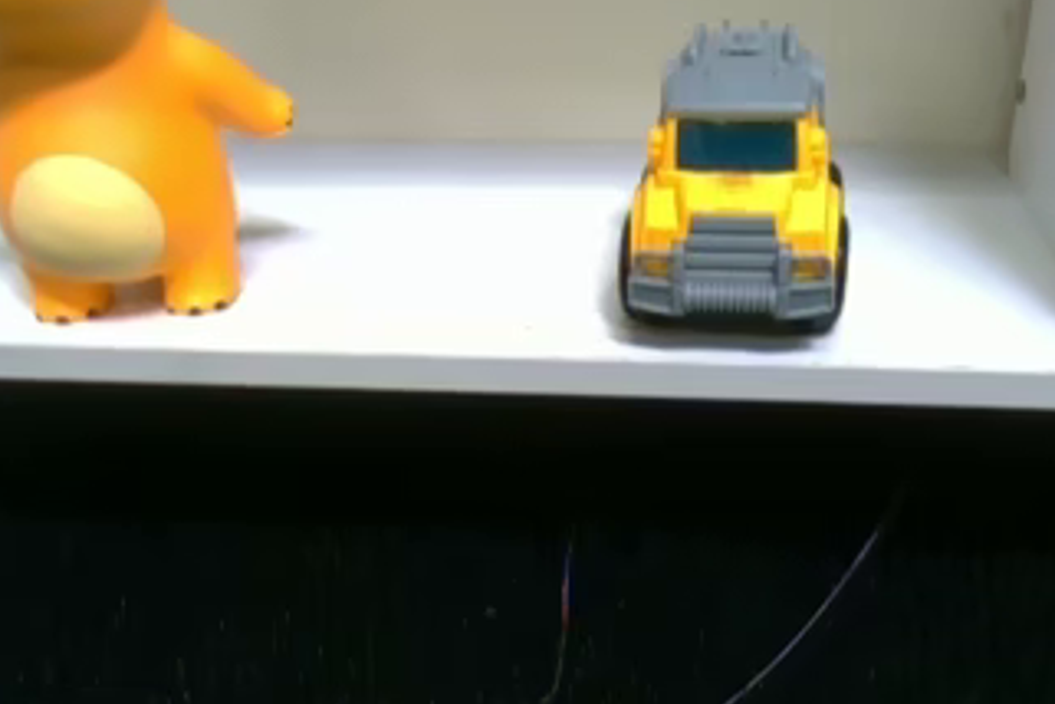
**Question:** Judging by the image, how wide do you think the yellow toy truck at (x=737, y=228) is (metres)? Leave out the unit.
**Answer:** 0.053

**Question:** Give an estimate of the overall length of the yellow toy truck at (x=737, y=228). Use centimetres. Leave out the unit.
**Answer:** 8.0

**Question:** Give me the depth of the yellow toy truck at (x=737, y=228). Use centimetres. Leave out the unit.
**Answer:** 27.9

